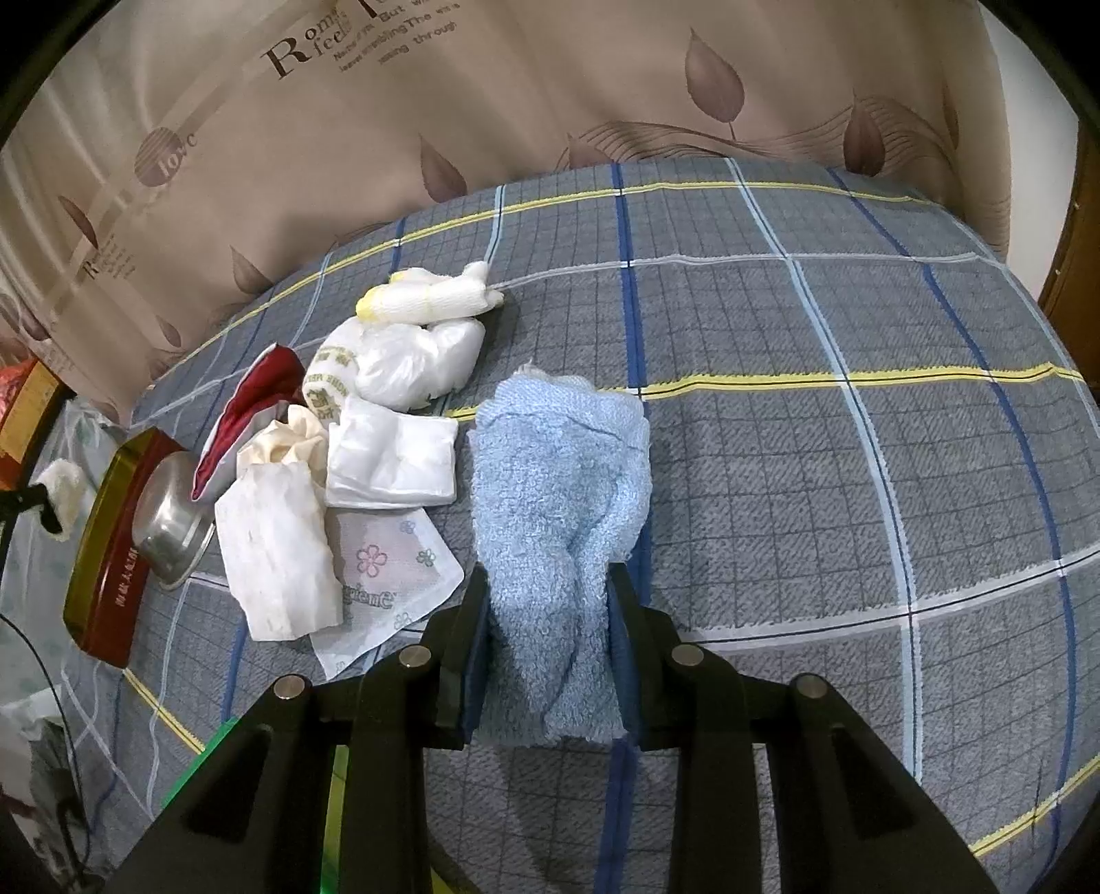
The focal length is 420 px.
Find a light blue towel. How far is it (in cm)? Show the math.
Pixel: (563, 482)
Edges: (475, 558), (631, 553)
Span in pixels = √((631 - 475)² + (558 - 553)²) = 156 px
Physical span ≈ 4.3 cm
Distance from the camera = focal length · physical span / span in pixels = 420 · 4.3 / 156 = 11.6 cm
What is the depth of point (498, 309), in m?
0.254
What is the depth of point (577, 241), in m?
0.274
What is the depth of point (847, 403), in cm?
15.5
